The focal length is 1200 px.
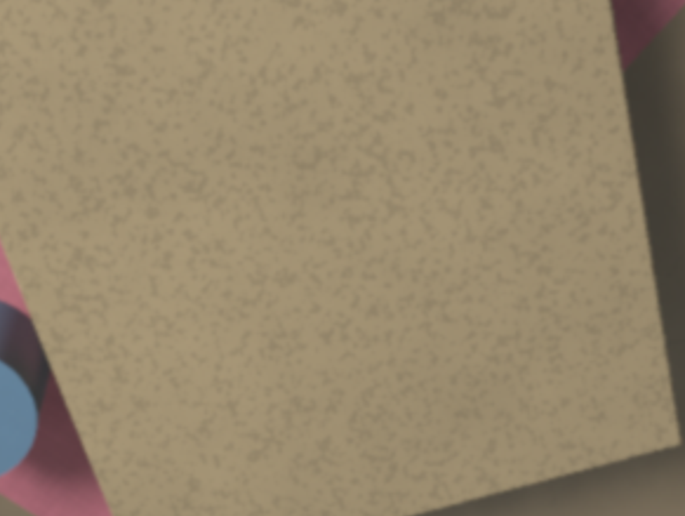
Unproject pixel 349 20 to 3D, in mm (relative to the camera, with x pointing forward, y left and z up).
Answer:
(293, -1, 56)

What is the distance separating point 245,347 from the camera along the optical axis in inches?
12.59

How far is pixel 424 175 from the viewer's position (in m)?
0.309

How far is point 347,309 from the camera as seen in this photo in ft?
1.048

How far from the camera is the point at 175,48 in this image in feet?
0.952

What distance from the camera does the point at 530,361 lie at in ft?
1.086

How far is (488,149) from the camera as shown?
30.8cm

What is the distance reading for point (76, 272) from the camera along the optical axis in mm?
307

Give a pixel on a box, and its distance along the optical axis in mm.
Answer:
[288,140], 301 mm

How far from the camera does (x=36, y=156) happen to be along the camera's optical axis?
29.5cm
